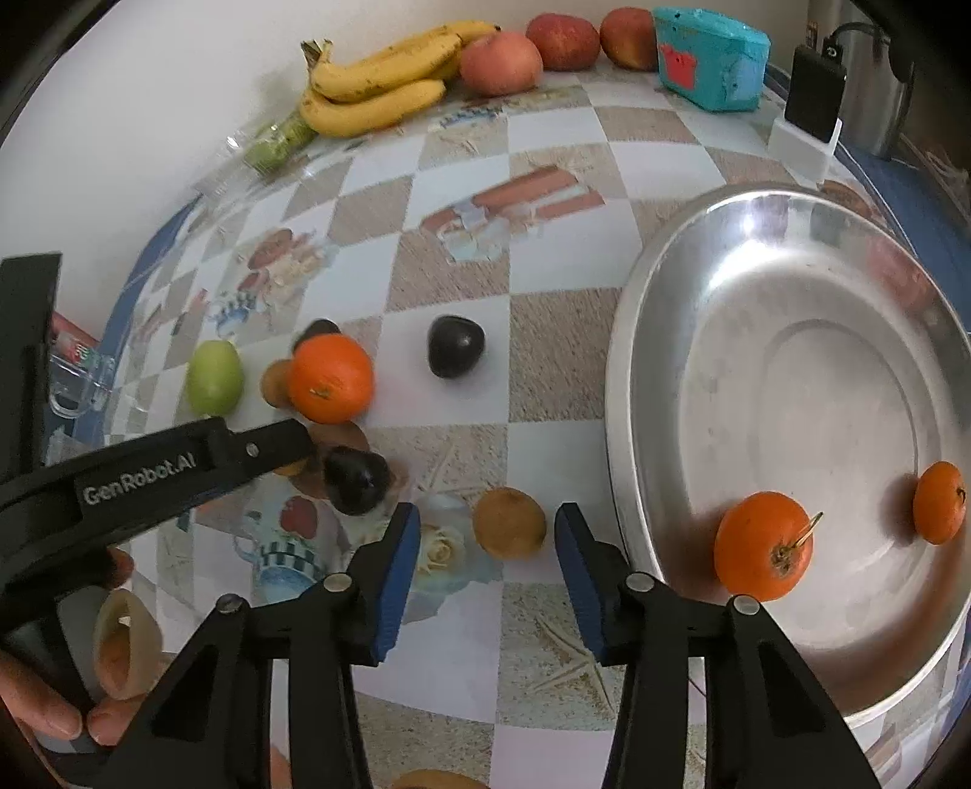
Operator: Could you work out the distance between the steel plate at column 758, row 339 and the dark fruit at column 355, row 479 (inches)?
Robot: 7.0 inches
Operator: Determine the physical width of the brown fruit at column 508, row 523. Use inches.
Robot: 1.0 inches
Operator: how far away is the dark fruit at column 355, row 479 from the camera in this shot
Use inches.
Robot: 5.4 inches
